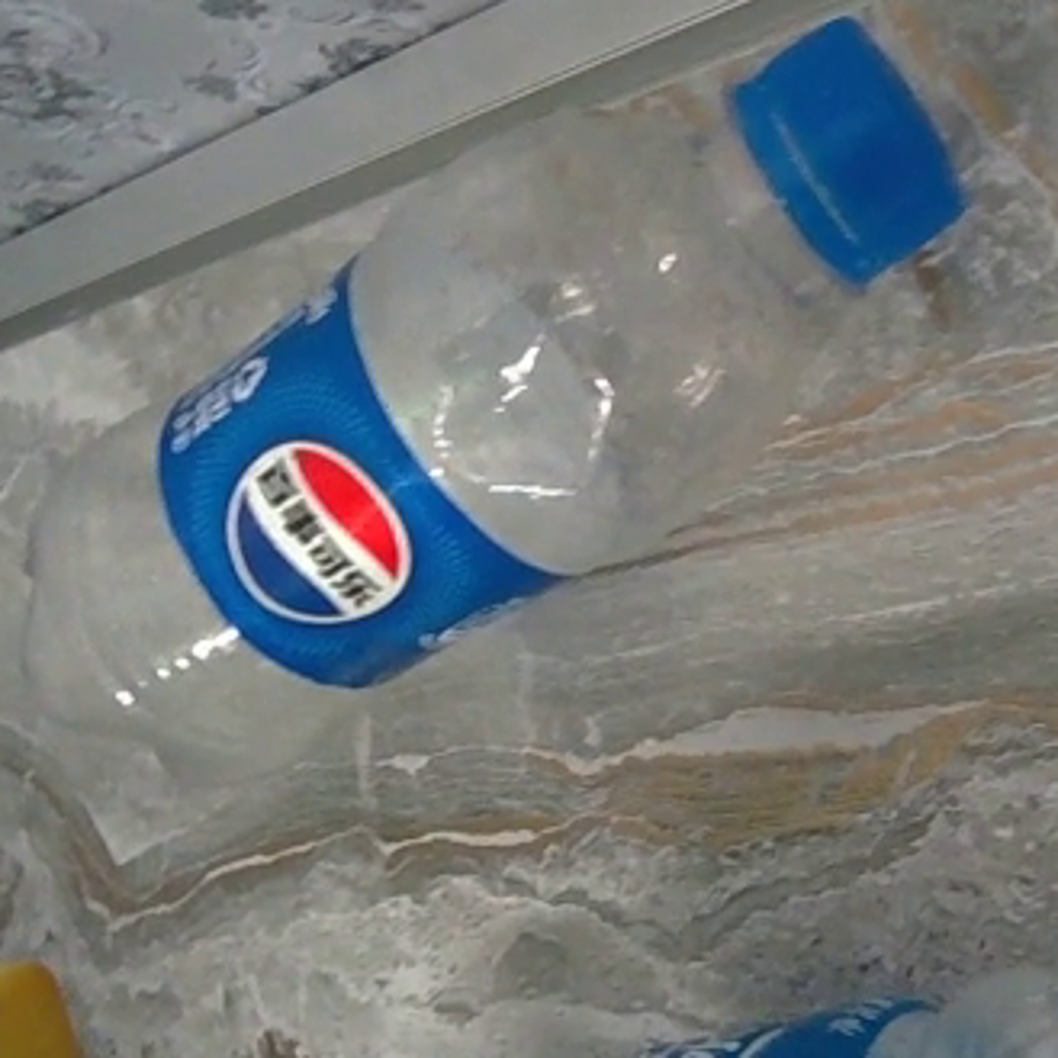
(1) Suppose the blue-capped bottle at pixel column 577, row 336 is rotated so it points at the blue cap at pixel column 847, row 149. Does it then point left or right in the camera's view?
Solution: Right
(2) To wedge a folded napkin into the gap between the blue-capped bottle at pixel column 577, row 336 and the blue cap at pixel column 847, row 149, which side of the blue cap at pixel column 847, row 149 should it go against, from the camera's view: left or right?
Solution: Left
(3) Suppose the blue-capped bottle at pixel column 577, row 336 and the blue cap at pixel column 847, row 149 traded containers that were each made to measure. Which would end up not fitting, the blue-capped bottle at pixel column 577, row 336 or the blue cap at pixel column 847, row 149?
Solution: The blue-capped bottle
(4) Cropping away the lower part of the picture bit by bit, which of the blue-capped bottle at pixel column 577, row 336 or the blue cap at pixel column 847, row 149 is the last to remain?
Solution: The blue cap
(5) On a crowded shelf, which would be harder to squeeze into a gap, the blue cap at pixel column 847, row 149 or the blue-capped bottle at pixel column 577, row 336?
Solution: The blue-capped bottle
